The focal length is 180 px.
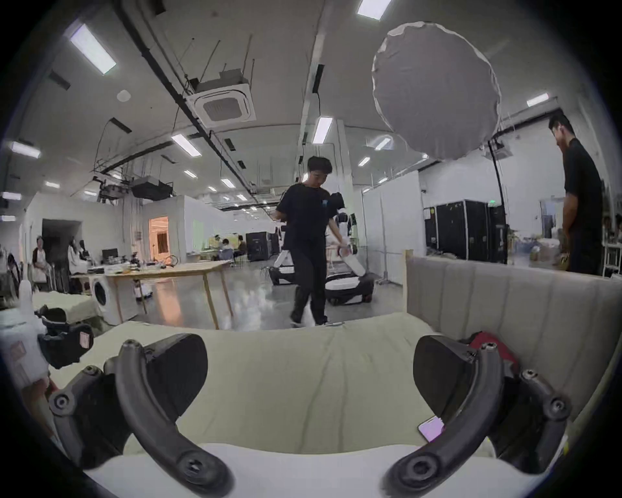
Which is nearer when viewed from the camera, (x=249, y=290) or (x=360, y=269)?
(x=360, y=269)

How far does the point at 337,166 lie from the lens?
577.0cm

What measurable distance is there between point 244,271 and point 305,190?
5.057 meters

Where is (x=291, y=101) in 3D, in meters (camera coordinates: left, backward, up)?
(0.606, -4.379, 4.445)

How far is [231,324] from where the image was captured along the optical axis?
6.675ft

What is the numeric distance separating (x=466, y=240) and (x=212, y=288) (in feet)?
18.554

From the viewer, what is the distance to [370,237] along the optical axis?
373.3 cm

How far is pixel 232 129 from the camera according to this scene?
5400mm

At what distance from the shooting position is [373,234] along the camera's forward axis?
139.88 inches

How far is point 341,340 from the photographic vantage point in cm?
78.3

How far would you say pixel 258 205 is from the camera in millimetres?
8207

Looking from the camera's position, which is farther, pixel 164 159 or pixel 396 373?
pixel 164 159

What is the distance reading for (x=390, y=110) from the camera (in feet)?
2.911

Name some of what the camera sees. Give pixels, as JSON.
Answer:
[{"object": "phone", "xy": [430, 428]}]

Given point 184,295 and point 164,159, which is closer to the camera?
point 184,295

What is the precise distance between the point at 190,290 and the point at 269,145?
6.358 m

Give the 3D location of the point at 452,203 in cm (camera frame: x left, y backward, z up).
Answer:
(-295.7, -302.4, 95.5)

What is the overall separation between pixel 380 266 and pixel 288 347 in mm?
2975
